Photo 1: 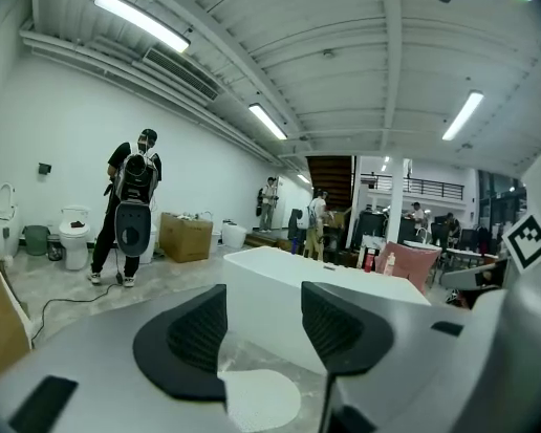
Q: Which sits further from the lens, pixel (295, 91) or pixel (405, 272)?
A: pixel (295, 91)
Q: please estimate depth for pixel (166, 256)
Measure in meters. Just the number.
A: 2.16
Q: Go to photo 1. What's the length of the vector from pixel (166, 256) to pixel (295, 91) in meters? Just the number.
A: 3.24
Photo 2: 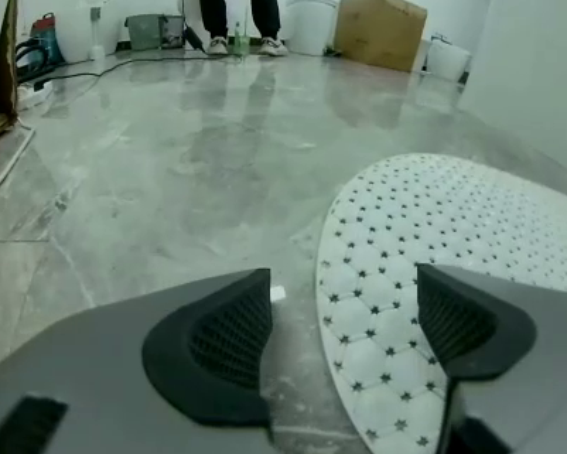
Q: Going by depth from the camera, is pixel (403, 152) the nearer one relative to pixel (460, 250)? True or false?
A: False
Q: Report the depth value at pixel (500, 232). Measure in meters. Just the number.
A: 0.13
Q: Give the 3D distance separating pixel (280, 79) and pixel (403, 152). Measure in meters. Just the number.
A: 0.45
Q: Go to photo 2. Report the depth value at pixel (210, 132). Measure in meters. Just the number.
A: 0.26
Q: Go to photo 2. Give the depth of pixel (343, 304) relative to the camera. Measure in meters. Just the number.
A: 0.12
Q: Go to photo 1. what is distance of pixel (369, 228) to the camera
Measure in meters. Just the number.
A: 3.17
